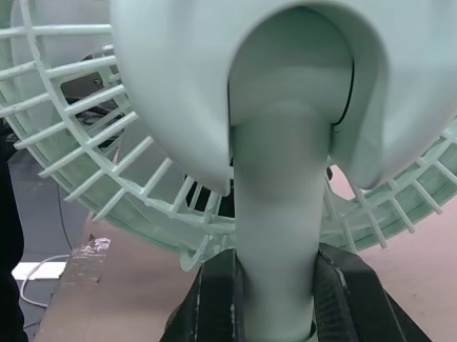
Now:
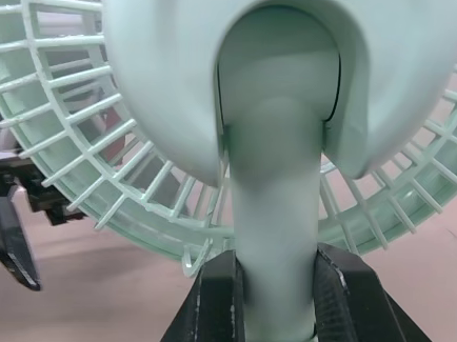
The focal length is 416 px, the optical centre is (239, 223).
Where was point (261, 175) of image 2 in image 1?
moved
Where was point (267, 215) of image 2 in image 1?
moved
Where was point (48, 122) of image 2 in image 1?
moved
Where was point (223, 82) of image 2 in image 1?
moved
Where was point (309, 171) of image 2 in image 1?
moved
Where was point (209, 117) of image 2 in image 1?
moved
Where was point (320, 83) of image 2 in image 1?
moved
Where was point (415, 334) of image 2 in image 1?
on the gripper
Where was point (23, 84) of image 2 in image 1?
moved
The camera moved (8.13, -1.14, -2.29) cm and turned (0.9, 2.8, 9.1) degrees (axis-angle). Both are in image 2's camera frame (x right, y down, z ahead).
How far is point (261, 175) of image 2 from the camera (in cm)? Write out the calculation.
In image 1: it moved, so can't triangulate
Depth ≈ 7.6 cm
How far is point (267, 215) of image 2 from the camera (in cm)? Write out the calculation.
In image 1: it moved, so can't triangulate
Depth ≈ 8.0 cm
